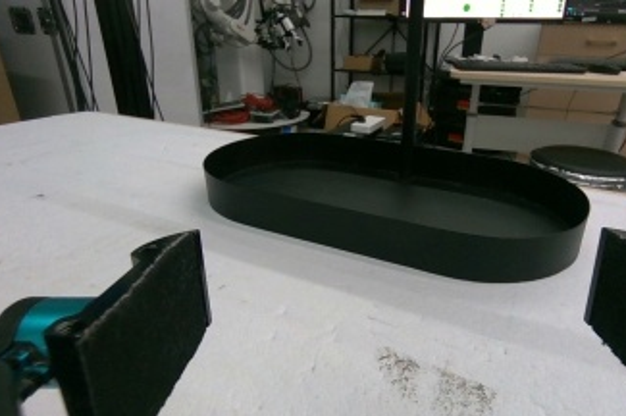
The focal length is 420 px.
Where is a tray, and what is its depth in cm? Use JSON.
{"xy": [397, 207], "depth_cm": 33.5}
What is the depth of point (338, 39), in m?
3.046
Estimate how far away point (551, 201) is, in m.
0.317
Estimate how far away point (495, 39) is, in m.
2.748
